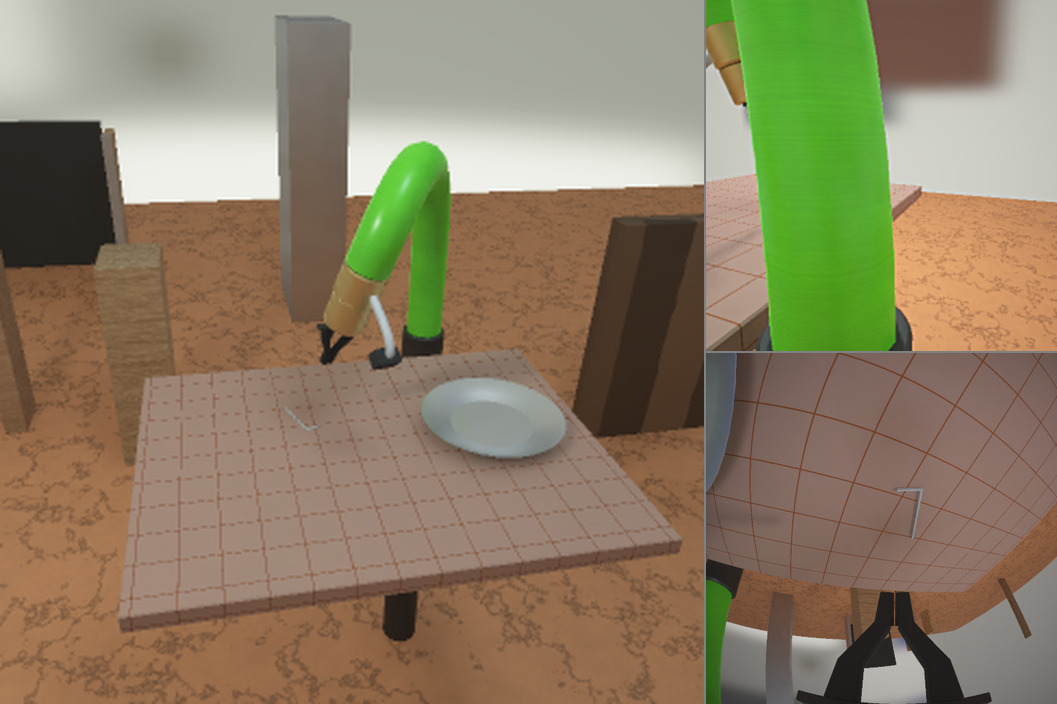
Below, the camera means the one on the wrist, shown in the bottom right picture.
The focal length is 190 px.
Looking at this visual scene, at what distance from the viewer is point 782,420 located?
0.130 m

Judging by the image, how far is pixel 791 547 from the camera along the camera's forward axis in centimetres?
24.1

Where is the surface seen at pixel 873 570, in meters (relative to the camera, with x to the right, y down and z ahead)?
(-0.014, 0.068, 0.301)

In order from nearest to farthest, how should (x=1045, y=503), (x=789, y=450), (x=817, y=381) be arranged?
(x=817, y=381), (x=789, y=450), (x=1045, y=503)

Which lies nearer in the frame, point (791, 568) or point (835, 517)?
point (835, 517)

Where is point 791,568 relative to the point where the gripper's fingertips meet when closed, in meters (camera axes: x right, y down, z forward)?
(-0.153, 0.013, 0.143)

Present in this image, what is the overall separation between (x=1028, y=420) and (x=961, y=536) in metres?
0.194

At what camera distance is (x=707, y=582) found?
0.790ft

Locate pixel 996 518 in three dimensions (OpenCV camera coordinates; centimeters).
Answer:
(17.7, -1.7, 25.2)

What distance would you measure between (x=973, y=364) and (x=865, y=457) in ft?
0.456

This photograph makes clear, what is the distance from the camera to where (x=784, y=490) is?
0.592ft

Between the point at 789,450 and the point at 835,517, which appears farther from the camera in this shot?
the point at 835,517

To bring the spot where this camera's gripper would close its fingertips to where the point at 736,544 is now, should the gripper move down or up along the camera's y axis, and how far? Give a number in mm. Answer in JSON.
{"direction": "up", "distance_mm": 27}

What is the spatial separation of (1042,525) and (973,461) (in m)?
2.610

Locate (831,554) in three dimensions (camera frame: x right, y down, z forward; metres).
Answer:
(-0.072, 0.037, 0.260)

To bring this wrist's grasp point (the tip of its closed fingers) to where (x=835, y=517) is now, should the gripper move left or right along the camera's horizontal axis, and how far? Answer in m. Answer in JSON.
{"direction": "left", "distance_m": 0.063}

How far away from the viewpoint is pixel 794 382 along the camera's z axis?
0.109 meters

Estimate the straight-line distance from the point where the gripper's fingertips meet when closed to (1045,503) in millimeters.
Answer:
322

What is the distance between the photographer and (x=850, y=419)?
0.464 feet

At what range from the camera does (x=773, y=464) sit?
0.517ft

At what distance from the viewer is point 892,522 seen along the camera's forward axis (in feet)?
0.762

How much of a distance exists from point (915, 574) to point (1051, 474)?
11.67 inches

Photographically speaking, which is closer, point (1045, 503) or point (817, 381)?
point (817, 381)

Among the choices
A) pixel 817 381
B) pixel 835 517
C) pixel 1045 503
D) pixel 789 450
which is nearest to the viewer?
pixel 817 381

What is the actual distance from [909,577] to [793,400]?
31.8cm

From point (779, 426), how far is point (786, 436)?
0.011 meters

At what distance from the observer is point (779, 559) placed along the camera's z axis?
25.4 cm
